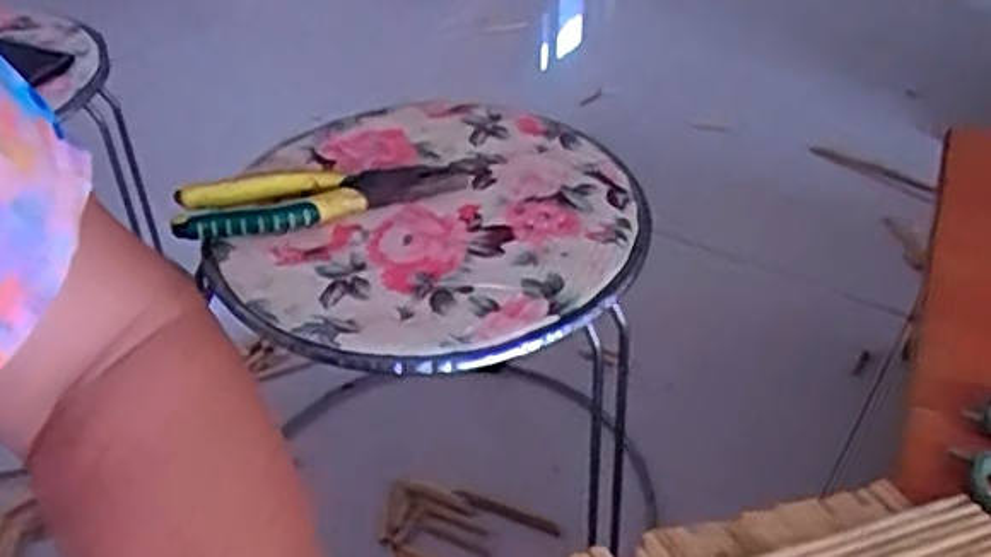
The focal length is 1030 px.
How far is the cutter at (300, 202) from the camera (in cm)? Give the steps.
Opposite edges: (174, 219), (466, 186)
Physical span across the view: about 19.6 cm
Apparent span = sqrt((466 - 174)^2 + (219 - 186)^2) = 294 px
Depth = focal length * physical span / apparent span = 1030 * 19.6 / 294 = 68.7 cm
